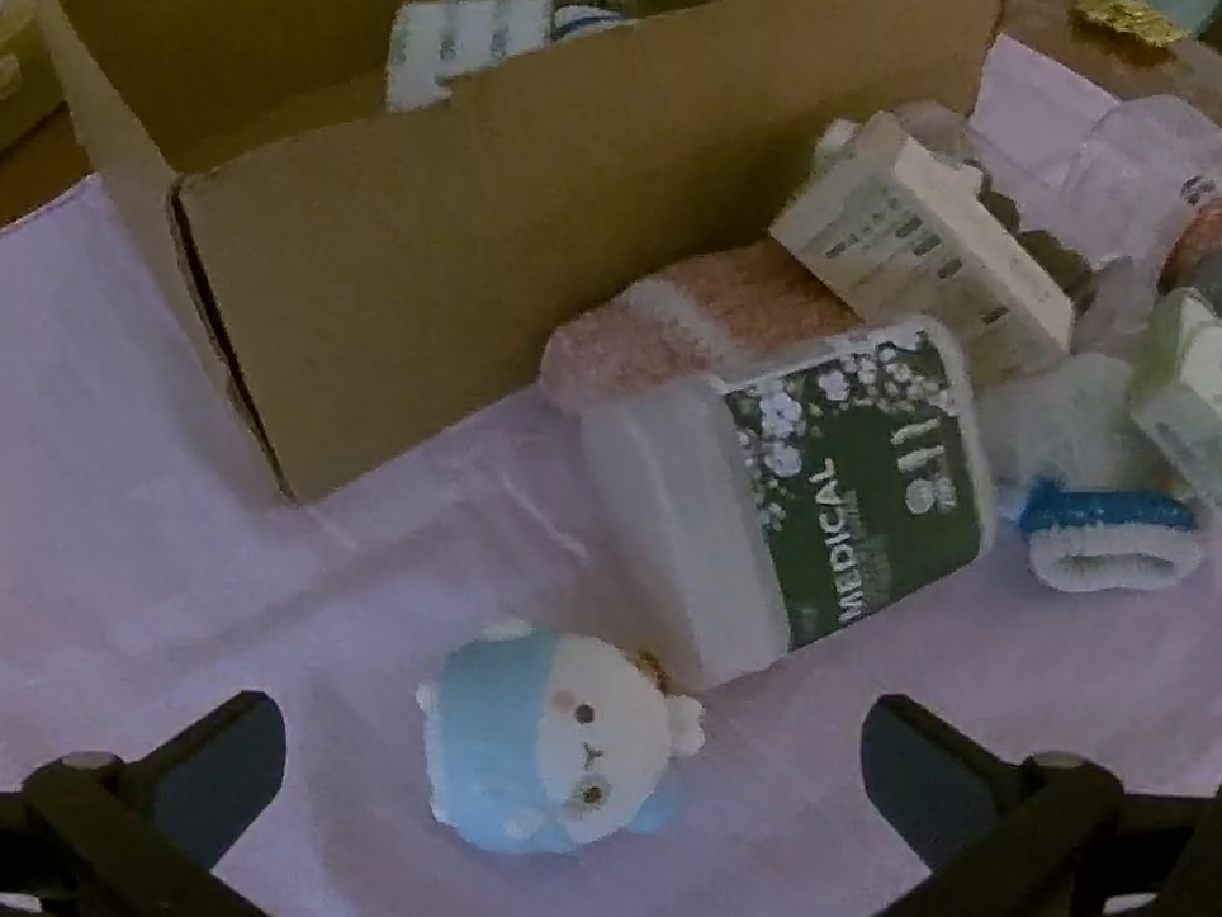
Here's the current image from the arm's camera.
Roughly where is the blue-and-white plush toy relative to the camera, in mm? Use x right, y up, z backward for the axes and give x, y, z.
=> -4, -46, -163
